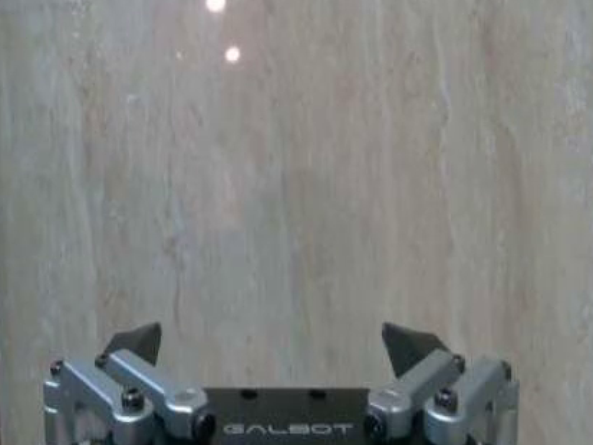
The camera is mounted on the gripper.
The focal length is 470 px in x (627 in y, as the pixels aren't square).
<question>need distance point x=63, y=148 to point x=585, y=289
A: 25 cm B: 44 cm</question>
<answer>B</answer>
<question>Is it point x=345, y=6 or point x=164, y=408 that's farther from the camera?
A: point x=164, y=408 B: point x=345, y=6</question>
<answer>B</answer>
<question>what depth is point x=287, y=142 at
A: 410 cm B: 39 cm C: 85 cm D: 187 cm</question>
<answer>B</answer>
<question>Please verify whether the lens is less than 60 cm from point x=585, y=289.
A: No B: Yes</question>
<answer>B</answer>
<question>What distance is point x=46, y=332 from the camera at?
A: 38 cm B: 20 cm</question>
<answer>A</answer>
